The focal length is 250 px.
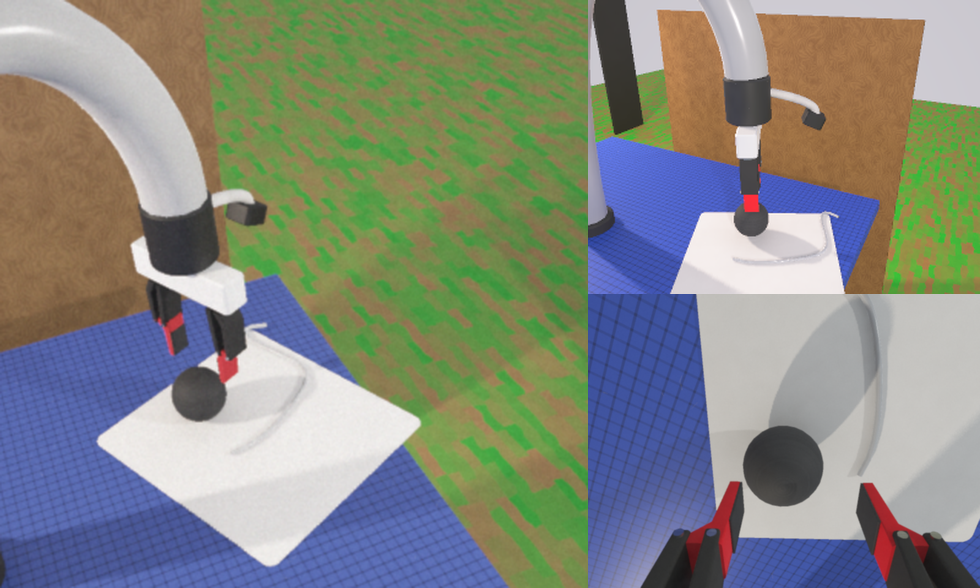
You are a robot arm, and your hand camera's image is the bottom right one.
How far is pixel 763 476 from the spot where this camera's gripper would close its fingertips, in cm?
3.4

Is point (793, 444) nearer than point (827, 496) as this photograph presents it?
Yes

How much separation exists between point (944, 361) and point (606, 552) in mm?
404

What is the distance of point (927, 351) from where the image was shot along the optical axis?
209 mm

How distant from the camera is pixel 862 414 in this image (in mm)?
230

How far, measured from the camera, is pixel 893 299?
194 millimetres

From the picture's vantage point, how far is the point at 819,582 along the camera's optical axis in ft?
1.047

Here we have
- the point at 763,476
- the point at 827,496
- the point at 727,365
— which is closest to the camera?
the point at 763,476

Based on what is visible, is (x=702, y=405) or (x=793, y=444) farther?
(x=702, y=405)

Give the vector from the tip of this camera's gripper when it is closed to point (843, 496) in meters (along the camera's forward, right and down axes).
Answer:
(0.102, 0.051, 0.022)

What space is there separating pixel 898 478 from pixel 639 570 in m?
0.319

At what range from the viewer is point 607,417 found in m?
0.232

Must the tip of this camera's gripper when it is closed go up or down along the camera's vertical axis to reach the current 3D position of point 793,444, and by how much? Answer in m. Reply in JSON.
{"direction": "up", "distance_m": 0.033}

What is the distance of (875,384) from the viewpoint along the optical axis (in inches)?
8.54

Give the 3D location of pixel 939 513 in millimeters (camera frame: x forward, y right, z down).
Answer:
(275, 168, 78)

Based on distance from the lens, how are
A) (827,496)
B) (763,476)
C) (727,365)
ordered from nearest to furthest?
(763,476) → (727,365) → (827,496)

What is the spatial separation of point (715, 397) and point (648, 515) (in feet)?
0.517

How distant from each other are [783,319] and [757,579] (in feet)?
0.967

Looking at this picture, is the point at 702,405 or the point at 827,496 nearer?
the point at 702,405

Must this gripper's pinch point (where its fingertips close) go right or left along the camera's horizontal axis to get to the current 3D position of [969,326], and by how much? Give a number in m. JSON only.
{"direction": "right", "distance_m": 0.136}

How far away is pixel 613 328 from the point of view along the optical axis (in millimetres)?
203

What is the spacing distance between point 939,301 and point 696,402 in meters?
0.213

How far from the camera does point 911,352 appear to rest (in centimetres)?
20.9

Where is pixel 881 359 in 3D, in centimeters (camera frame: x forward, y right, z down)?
(20.7, 7.9, -6.6)

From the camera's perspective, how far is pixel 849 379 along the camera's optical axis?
21.8 centimetres

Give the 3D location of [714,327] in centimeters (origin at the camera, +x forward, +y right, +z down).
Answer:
(20.1, -5.5, -9.0)

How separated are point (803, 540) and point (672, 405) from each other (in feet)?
0.659
